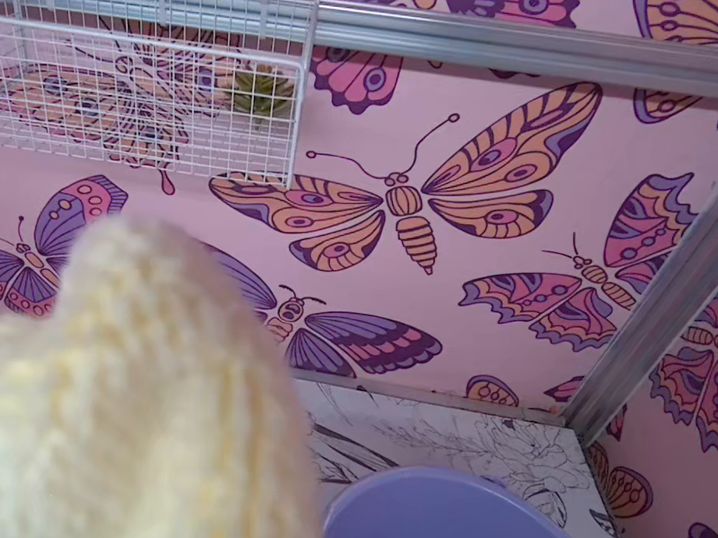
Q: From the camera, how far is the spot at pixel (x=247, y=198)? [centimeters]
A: 58.1
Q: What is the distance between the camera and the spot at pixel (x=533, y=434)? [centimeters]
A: 70.8
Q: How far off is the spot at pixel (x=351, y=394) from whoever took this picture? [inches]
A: 26.8
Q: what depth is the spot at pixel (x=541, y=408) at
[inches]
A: 30.1
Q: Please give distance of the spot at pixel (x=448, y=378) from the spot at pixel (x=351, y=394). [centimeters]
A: 13.3
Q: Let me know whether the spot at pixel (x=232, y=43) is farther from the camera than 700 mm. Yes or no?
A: no
